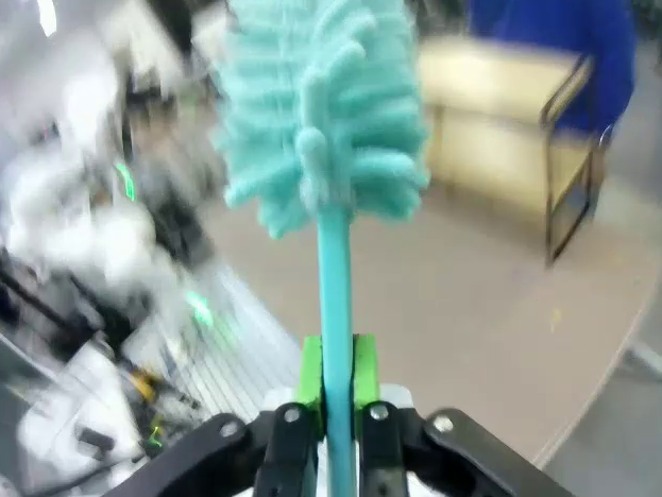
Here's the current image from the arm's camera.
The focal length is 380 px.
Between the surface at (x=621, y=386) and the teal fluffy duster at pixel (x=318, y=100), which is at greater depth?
I think the surface at (x=621, y=386).
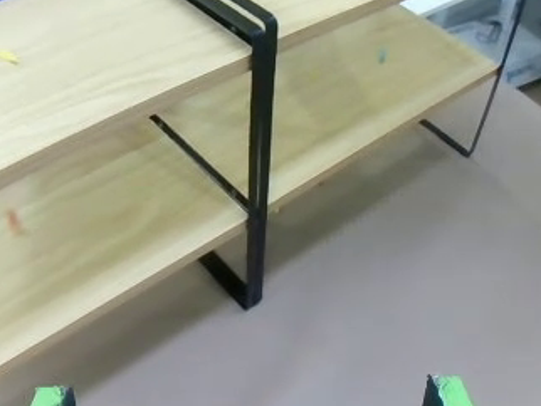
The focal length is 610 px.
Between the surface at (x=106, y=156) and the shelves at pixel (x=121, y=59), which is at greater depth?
I think the surface at (x=106, y=156).
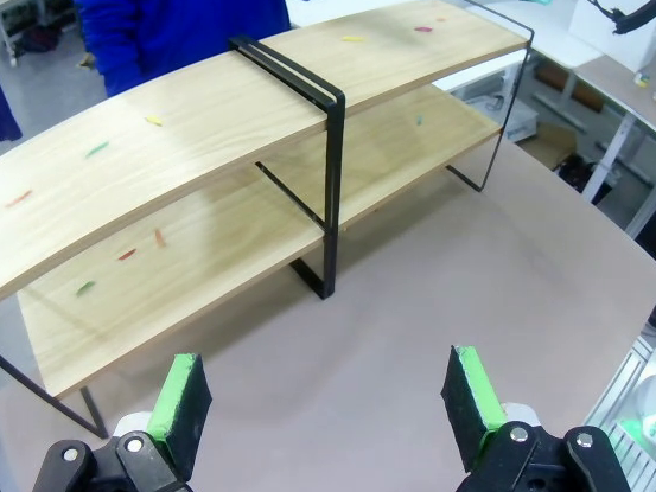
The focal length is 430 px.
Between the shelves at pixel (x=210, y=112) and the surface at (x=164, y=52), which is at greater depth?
I think the surface at (x=164, y=52).
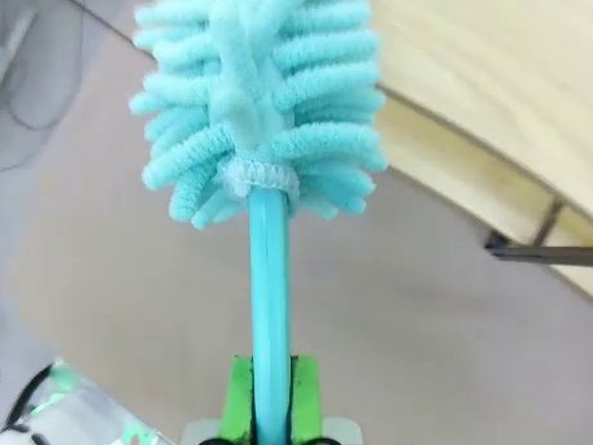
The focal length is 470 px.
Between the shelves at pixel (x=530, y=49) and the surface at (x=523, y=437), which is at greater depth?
I think the surface at (x=523, y=437).
